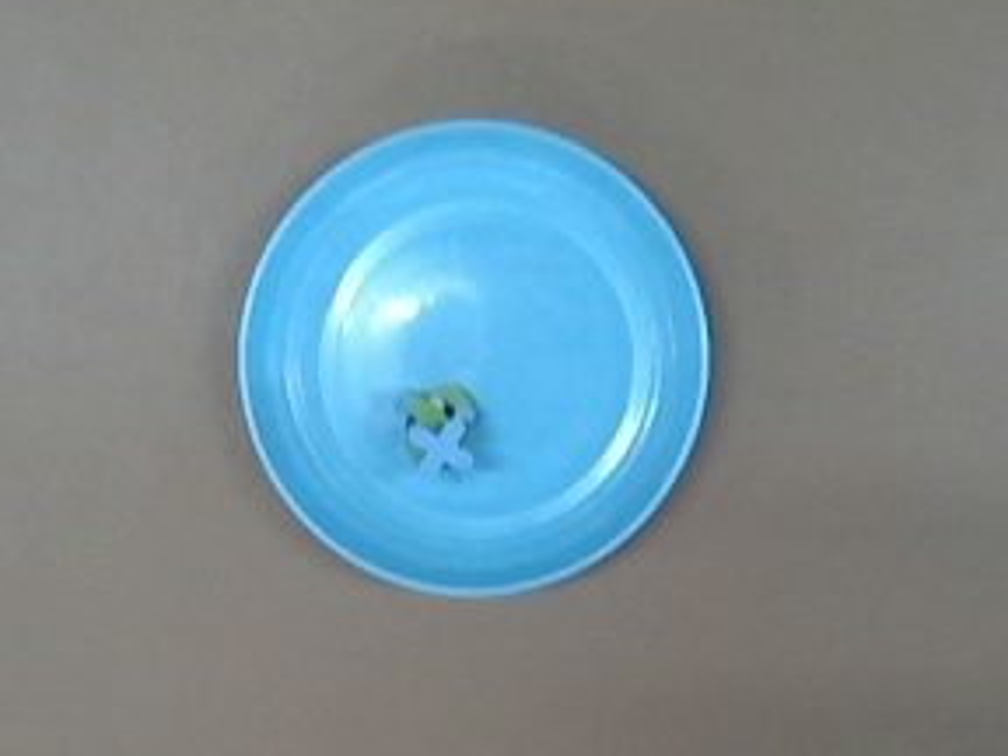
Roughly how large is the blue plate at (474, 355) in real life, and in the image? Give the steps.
True size ≈ 19.9 cm
Opposite edges: (476, 124), (476, 593)
Size in pixels = 593 - 124 = 469 px
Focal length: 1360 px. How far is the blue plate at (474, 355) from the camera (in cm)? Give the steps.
Distance = focal length · true size / size in pixels = 1360 · 19.9 / 469 = 57.7 cm
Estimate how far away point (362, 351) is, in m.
0.602
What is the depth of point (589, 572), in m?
0.618
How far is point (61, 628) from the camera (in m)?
0.630
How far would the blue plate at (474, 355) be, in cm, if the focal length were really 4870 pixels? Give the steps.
Distance = focal length · true size / size in pixels = 4870 · 19.9 / 469 = 206.6 cm
